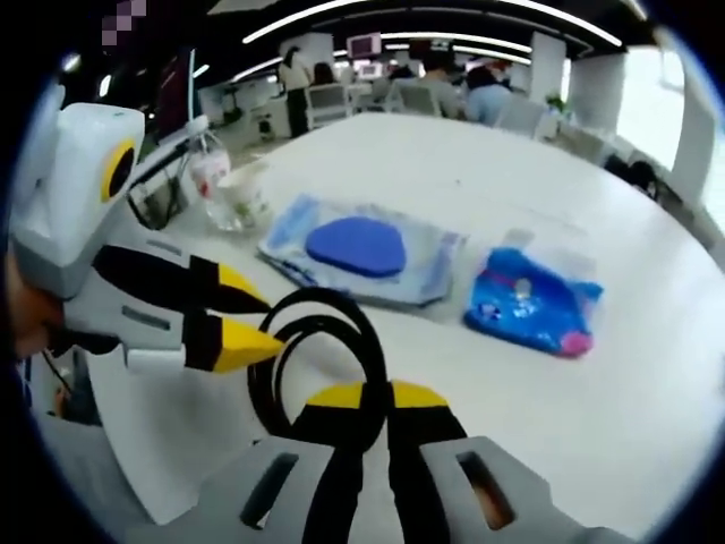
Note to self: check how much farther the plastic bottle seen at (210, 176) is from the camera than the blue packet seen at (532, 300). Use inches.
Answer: 2.4 inches
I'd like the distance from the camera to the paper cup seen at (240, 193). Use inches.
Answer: 9.5 inches
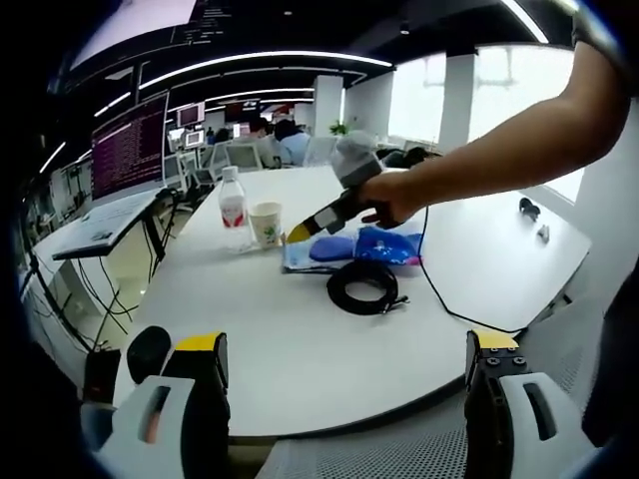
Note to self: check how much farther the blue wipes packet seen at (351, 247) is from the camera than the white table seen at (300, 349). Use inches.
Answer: 7.4 inches
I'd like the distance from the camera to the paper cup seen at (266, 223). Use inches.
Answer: 15.6 inches
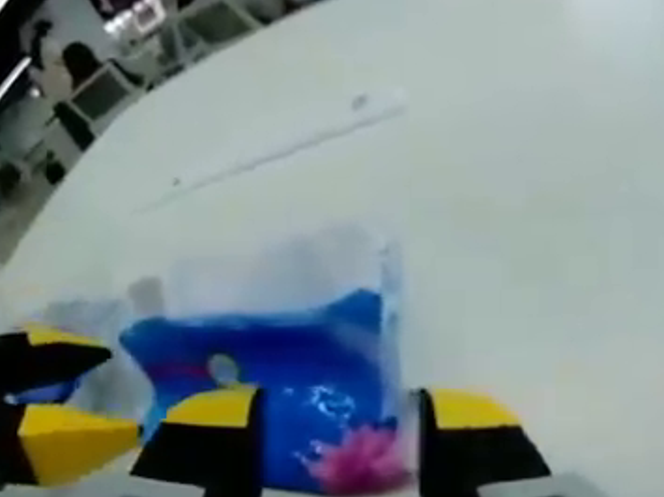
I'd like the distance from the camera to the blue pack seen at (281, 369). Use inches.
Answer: 6.2 inches
